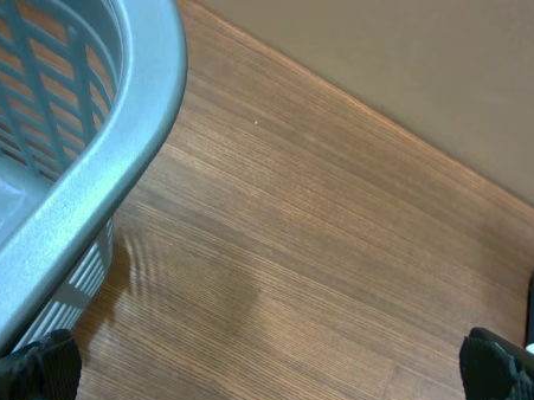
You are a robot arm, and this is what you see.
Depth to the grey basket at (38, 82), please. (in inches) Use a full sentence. Relative to the camera, the grey basket sits at a depth of 8.2 inches.
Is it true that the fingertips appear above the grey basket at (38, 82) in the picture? No.
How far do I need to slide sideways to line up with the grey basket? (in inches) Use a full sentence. The lateral move that lines the hand up with the grey basket is 5.1 inches left.
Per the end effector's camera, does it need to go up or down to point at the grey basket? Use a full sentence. Seen from the hand camera, aiming at the grey basket calls for a shift up.
